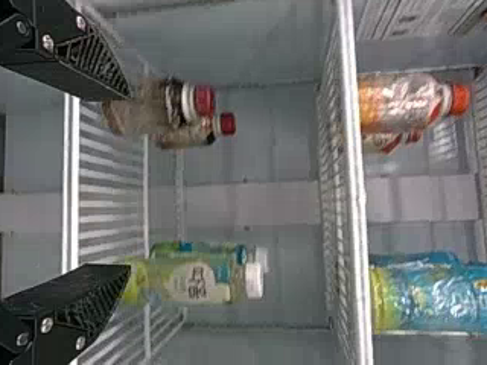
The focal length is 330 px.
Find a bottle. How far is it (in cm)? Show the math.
Position in the image: (407, 101)
Opposite edges: (413, 73), (415, 128)
Apparent size = √((415 - 413)² + (128 - 73)²) = 55 px
Actual size ≈ 5.8 cm
Distance = focal length × actual size / apparent size = 330 × 5.8 / 55 = 34.8 cm
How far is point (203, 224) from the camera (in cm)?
66.5
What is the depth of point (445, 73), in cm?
60.8
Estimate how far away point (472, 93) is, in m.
0.60
